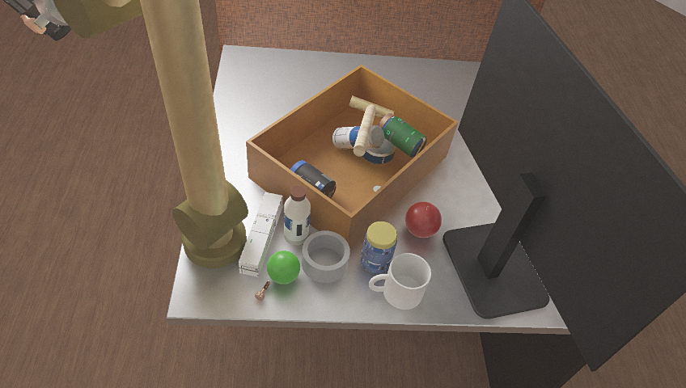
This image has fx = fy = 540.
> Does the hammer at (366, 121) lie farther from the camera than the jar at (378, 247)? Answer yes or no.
Yes.
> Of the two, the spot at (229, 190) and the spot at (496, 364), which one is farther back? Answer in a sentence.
The spot at (496, 364) lies farther out.
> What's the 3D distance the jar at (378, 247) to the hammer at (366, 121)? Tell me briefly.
Roughly 1.0 ft.
